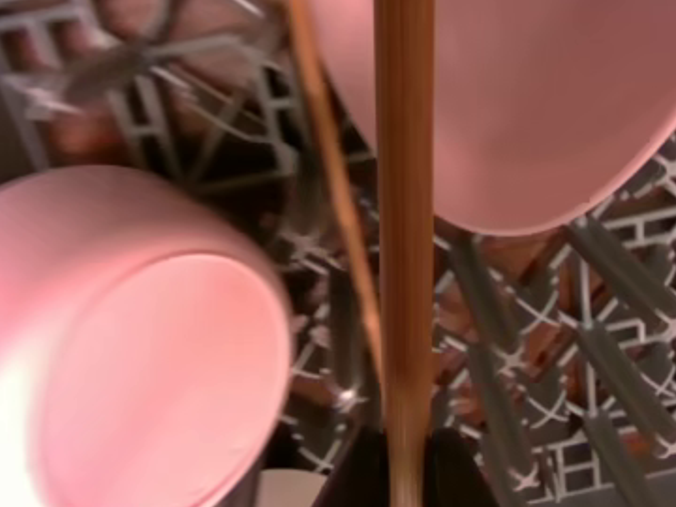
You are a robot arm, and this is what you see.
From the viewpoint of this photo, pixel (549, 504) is 312 mm away.
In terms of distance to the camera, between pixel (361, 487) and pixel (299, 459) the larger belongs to pixel (299, 459).
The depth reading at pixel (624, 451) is 267 mm.
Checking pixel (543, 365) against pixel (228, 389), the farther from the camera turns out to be pixel (543, 365).
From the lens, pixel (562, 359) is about 276 mm away.
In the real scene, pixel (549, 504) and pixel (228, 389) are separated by 205 mm, point to point.
